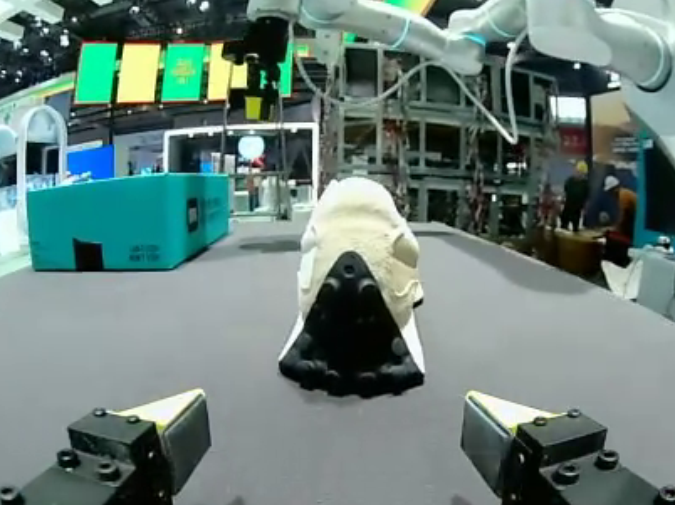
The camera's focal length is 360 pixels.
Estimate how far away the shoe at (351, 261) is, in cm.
21.1
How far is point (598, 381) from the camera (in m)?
0.197
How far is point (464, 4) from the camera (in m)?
4.353
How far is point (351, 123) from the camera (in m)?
2.393
